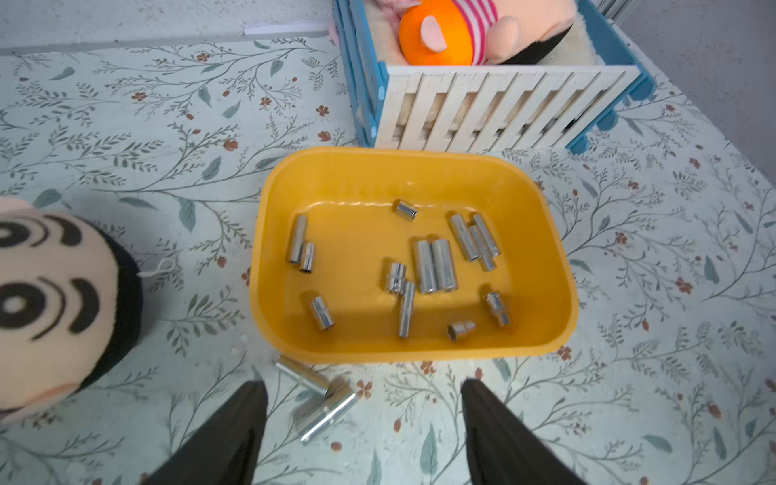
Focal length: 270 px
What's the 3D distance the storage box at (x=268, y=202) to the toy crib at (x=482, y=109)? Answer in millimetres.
Approximately 222 mm.

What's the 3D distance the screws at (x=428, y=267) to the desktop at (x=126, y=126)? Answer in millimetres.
Approximately 348 mm.

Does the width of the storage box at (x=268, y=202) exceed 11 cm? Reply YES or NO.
YES

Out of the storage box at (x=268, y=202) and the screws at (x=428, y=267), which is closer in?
The storage box is closer.

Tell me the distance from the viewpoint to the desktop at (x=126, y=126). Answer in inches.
About 11.5 in.

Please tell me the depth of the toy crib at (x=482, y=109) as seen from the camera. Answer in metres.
Depth: 0.272 m.

